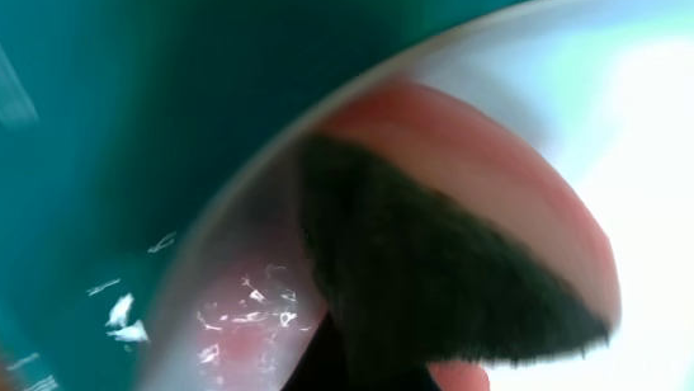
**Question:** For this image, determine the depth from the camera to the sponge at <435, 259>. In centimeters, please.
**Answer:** approximately 7.7 centimeters

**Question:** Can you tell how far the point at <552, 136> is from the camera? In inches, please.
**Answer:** approximately 3.6 inches

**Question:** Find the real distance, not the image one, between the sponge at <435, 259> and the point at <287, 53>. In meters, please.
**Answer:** approximately 0.047 meters

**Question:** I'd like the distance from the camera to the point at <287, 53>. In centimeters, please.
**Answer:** approximately 7.7 centimeters

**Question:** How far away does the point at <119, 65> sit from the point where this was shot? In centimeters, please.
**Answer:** approximately 7.5 centimeters

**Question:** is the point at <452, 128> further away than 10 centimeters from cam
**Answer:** no

